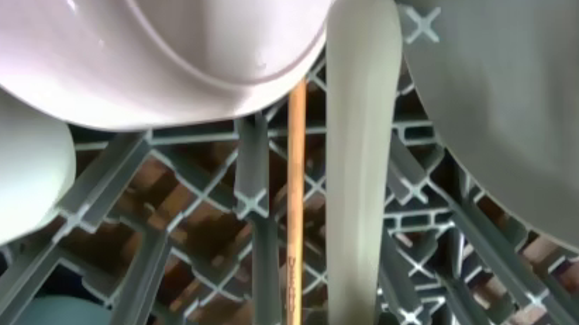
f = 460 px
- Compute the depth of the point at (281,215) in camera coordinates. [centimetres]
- From where the picture was taken, the point at (281,215) is about 23.6 cm away.
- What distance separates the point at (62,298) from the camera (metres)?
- From the lens, the point at (62,298) is about 0.232 m away.
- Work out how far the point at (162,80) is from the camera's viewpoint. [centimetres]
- The depth of the point at (162,80) is 10.8 cm.
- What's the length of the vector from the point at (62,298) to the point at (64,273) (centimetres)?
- Straight-line distance, the point at (62,298) to the point at (64,273): 1.3 cm.
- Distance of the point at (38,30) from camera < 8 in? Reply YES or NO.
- YES.
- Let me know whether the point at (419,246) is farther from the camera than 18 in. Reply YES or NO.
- NO.
